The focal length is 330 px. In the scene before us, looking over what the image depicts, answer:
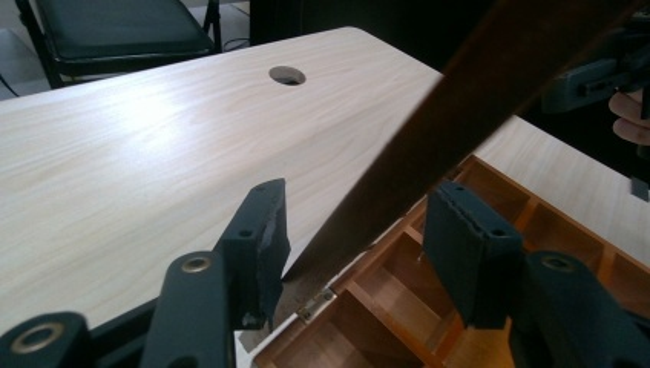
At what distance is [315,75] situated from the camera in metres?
0.461

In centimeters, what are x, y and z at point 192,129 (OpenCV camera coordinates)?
(-13.3, -5.5, 33.3)

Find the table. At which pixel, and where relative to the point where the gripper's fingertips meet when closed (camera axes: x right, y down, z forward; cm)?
(155, 129), offset (-17.5, -6.1, 20.9)

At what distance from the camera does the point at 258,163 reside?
32.0 centimetres

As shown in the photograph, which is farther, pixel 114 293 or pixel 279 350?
pixel 114 293

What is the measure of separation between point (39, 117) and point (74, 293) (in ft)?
0.631

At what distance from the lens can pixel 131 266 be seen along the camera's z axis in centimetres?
22.6

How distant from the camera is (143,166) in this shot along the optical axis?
288mm

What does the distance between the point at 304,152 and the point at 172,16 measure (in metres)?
0.914

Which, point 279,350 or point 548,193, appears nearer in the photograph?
point 279,350

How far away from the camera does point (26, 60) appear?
49.01 inches

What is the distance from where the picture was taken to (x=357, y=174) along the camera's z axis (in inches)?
13.34

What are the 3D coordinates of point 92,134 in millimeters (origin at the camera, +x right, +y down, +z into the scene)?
(-212, -46, 301)

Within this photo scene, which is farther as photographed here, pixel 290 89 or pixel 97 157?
pixel 290 89

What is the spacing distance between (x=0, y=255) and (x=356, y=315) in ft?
0.755

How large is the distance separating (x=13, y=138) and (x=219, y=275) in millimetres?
329

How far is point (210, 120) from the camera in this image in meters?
0.348

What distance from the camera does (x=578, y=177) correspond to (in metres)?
0.427
